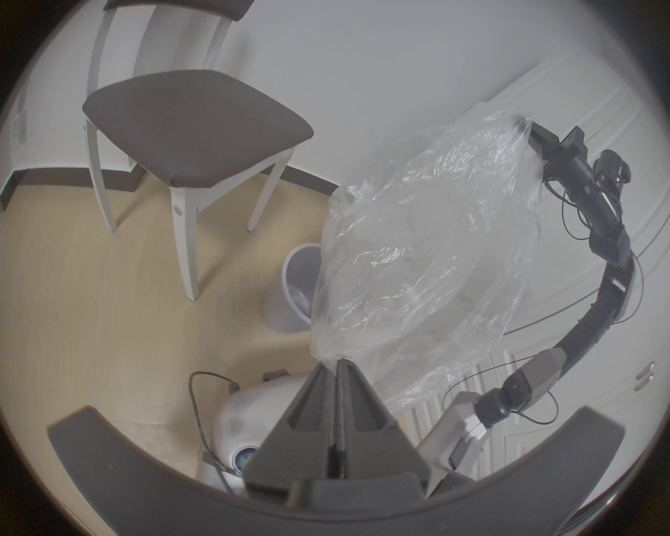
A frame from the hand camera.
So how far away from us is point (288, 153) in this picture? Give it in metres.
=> ~0.404 metres
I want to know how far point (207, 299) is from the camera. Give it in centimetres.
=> ~46.0 centimetres
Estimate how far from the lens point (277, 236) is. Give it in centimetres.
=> ~72.3 centimetres
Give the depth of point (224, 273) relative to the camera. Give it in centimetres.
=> ~52.6 centimetres
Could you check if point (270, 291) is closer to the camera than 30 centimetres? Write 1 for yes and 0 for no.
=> 0
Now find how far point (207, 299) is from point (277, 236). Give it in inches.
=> ~14.7 inches
